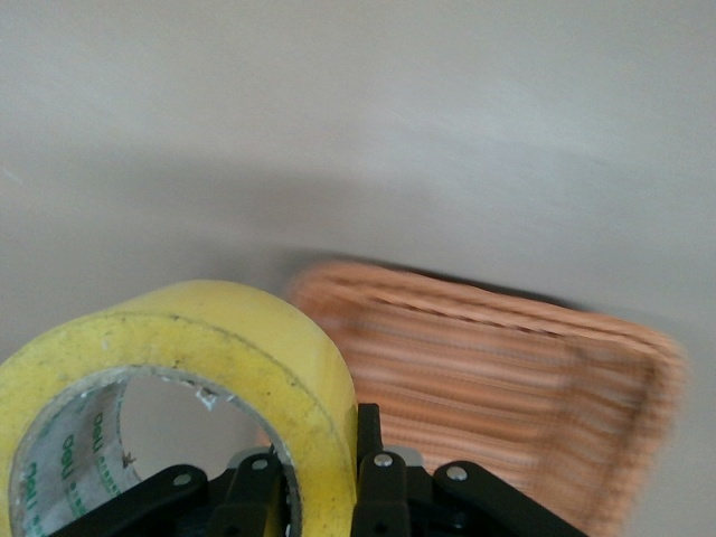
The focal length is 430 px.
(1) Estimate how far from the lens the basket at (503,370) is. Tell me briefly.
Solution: That's 318mm.
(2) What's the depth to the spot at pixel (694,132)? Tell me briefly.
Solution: 275mm, roughly.
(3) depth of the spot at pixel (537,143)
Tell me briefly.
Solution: I'd say 281mm.
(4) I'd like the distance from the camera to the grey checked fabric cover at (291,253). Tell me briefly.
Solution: I don't see any grey checked fabric cover in this image.
